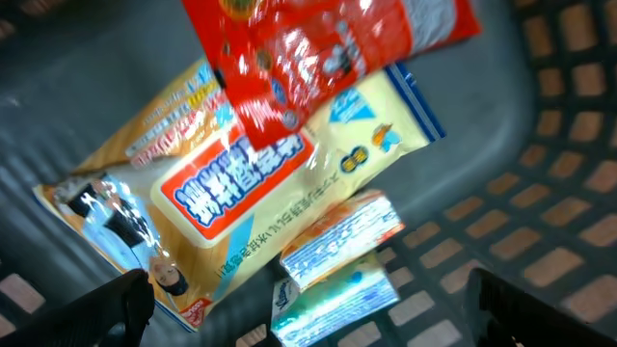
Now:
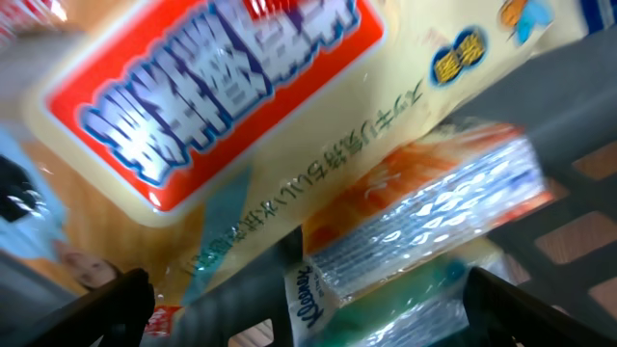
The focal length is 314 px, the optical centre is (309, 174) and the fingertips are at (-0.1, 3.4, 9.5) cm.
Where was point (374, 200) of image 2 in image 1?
[316, 230]
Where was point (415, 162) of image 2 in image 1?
[338, 211]
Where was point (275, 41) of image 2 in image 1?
[265, 157]
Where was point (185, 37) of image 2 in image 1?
[224, 156]
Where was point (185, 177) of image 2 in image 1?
[221, 221]
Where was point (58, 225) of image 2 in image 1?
[155, 248]
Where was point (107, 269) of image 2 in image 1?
[176, 273]
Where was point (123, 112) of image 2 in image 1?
[194, 191]
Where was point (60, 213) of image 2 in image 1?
[157, 241]
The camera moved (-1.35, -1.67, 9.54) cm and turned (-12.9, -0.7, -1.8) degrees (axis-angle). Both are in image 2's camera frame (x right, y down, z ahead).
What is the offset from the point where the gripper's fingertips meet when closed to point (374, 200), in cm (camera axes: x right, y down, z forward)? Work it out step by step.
In image 1: (316, 230)
Lens distortion: small
Without the rotation = (316, 230) rotated by (12.9, 0.7, 1.8) degrees = (319, 159)
Shift in x = 319 − 374 = -55 px
Pixels from centre = 319 − 309 = 10 px
Depth = (focal length × move right − pixels from centre × move ahead) ÷ shift = (314 × (-1.35) − 10 × 9.54) ÷ (-55) = (-423.9 − 95.4) ÷ (-55) = -519.3 ÷ (-55) = 9.4 cm
Right of the camera = (x − centre x) × depth ÷ focal length = (374 − 309) × 9.4 ÷ 314 = 1.9 cm
Down from the camera = (y − centre y) × depth ÷ focal length = (200 − 174) × 9.4 ÷ 314 = 0.8 cm
Offset = (right, down, depth) − fingertips = (1.9, 0.8, 9.4) − (-0.1, 3.4, 9.5) = (2.0, -2.6, -0.1) cm
Between the fingers? no
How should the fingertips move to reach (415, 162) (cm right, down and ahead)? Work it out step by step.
In image 1: (338, 211)
Lens distortion: small
Without the rotation = (338, 211) rotated by (12.9, 0.7, 1.8) degrees = (342, 141)
Shift in x = 342 − 415 = -73 px
Pixels from centre = 342 − 309 = 33 px
Depth = (focal length × move right − pixels from centre × move ahead) ÷ shift = (314 × (-1.35) − 33 × 9.54) ÷ (-73) = (-423.9 − 314.82) ÷ (-73) = -738.72 ÷ (-73) = 10.1 cm
Right of the camera = (x − centre x) × depth ÷ focal length = (415 − 309) × 10.1 ÷ 314 = 3.4 cm
Down from the camera = (y − centre y) × depth ÷ focal length = (162 − 174) × 10.1 ÷ 314 = -0.4 cm
Offset = (right, down, depth) − fingertips = (3.4, -0.4, 10.1) − (-0.1, 3.4, 9.5) = (3.5, -3.8, 0.6) cm
Between the fingers? no
